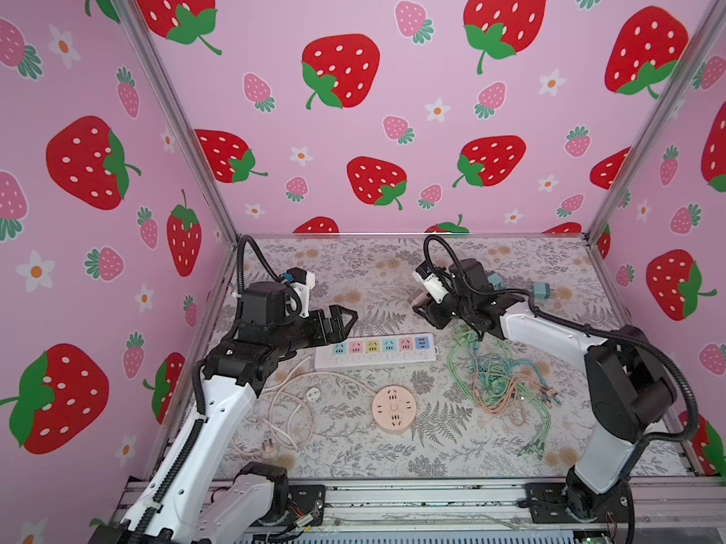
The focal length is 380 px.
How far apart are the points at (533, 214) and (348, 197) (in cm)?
60.1
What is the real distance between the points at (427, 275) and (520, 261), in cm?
49.4
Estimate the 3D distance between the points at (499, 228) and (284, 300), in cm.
87.5
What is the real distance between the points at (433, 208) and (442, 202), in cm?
3.4
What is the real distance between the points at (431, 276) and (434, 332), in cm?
24.6
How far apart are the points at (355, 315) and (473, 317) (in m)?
0.226
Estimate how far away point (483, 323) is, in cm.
68.7
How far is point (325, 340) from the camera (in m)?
0.659
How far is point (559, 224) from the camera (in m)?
1.259
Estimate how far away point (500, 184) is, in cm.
113.4
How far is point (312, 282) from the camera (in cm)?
70.9
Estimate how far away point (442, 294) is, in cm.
83.3
